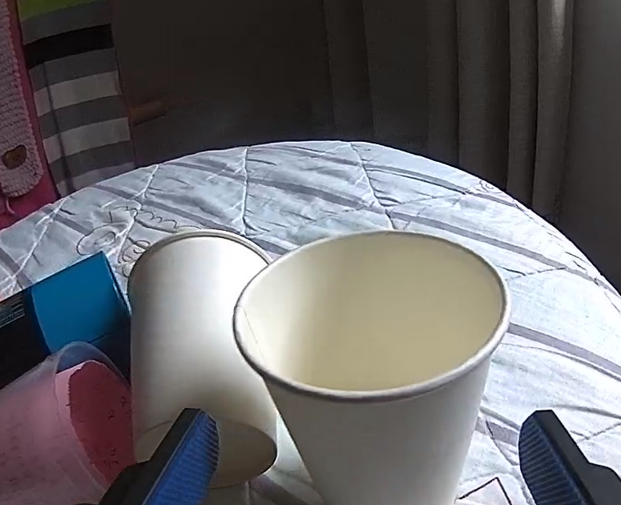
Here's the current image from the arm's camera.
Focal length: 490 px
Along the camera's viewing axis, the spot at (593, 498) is 2.7 inches out.
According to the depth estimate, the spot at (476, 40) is 27.8 inches from the camera.
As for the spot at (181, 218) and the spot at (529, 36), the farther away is the spot at (529, 36).
